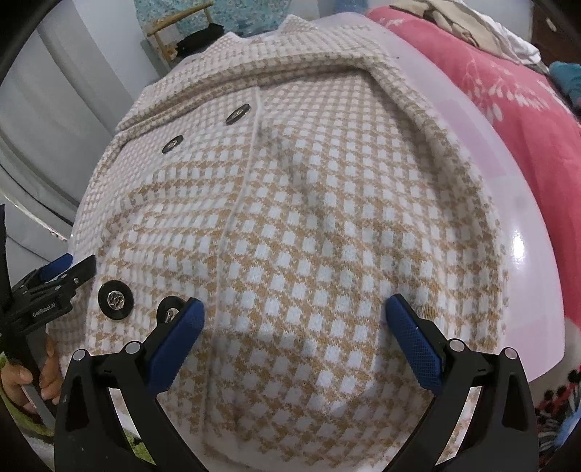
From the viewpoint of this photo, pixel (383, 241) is 12.3 centimetres away.
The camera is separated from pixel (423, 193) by 13.8 centimetres.
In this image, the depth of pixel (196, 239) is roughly 13.6 centimetres.
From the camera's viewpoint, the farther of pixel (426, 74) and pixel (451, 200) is pixel (426, 74).
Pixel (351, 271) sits 12.2 centimetres from the camera.
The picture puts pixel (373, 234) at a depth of 12.6 centimetres.
